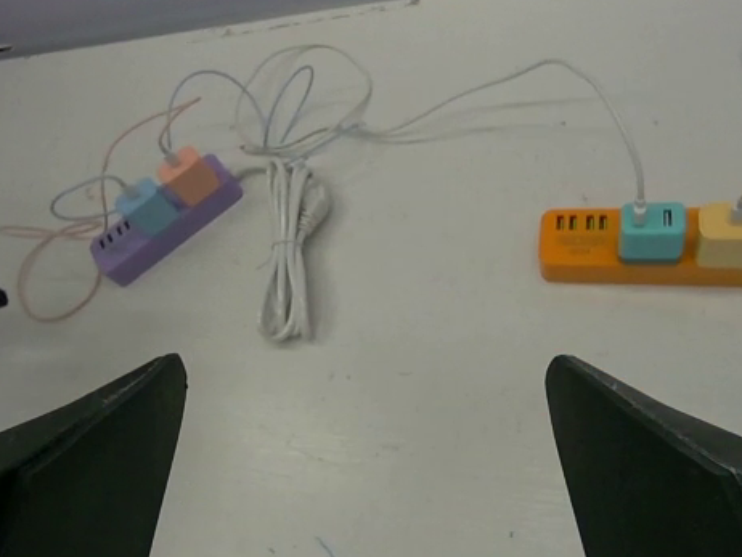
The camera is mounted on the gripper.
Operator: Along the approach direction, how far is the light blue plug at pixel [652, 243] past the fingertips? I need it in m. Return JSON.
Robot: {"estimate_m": 0.214}
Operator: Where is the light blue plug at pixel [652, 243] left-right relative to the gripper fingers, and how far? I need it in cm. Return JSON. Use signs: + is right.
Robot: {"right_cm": 18.9}
